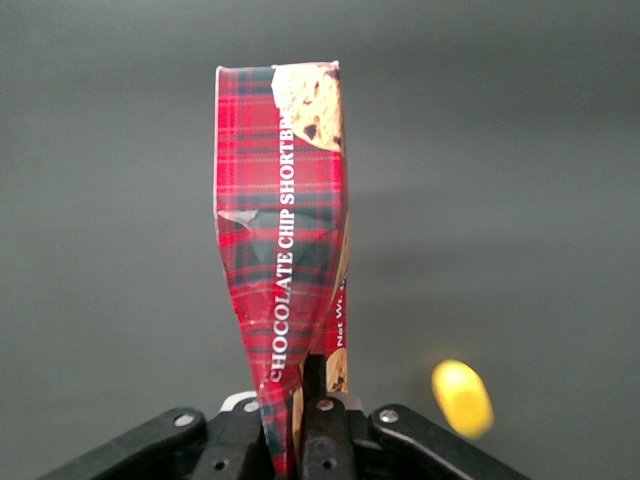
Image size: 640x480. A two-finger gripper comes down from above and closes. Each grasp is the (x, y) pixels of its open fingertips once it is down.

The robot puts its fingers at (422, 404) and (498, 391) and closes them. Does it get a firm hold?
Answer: Yes

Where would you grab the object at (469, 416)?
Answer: [[429, 403], [489, 387]]

